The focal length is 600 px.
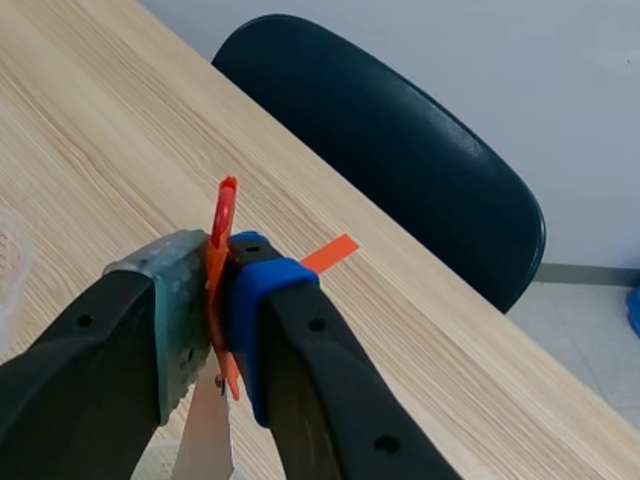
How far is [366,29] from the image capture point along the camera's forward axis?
1.02 metres

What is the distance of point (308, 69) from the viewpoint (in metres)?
0.67

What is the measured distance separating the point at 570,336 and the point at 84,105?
146.7 cm

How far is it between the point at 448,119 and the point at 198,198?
276 millimetres

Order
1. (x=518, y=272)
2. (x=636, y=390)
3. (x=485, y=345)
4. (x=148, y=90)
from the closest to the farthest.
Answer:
(x=485, y=345) → (x=518, y=272) → (x=148, y=90) → (x=636, y=390)

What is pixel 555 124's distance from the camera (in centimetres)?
128.4

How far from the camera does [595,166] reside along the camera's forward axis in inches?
55.47

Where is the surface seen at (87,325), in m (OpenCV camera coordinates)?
(-0.035, 0.013, 0.087)

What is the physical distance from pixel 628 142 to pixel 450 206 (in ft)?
3.15

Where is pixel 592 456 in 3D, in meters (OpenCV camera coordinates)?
(0.217, 0.173, 0.491)

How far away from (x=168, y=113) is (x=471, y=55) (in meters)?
0.69

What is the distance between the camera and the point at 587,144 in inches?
53.14

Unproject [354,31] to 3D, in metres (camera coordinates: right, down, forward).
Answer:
(0.057, -0.353, 1.016)

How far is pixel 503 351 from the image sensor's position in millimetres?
535

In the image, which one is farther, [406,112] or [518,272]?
[406,112]

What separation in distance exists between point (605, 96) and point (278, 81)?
861mm

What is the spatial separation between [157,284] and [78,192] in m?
0.43

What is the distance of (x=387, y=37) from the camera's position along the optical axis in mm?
1038

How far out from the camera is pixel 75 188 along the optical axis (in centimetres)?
49.4

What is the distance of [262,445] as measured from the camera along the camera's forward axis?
399 millimetres

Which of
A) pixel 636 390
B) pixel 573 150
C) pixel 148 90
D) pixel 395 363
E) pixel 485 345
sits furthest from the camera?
pixel 636 390

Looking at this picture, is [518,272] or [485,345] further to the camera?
[518,272]

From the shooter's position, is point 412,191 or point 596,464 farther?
point 412,191
